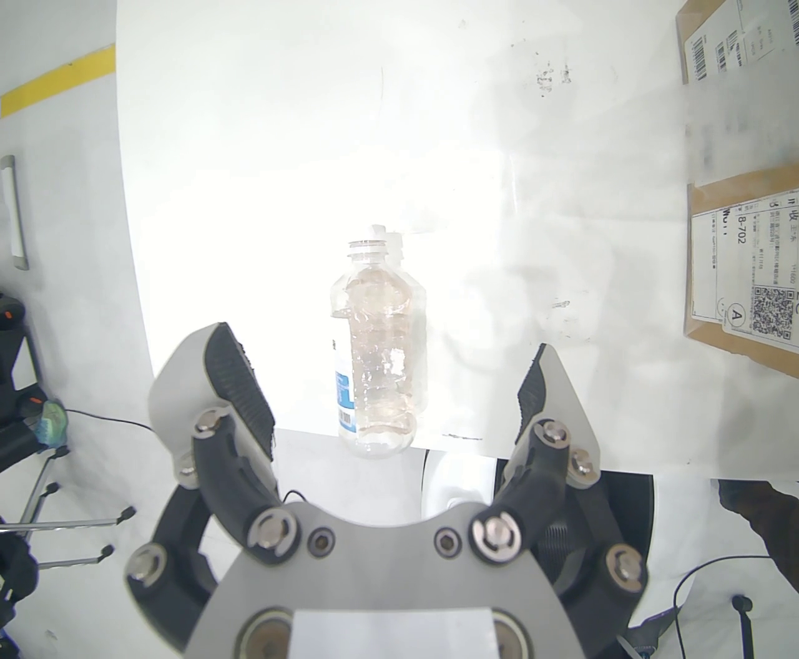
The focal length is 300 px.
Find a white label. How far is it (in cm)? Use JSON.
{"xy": [342, 342], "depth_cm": 22.2}
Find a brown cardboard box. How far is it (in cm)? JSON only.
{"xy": [695, 330], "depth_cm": 20.6}
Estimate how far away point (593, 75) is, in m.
0.196
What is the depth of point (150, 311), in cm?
32.7
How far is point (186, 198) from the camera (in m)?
0.285
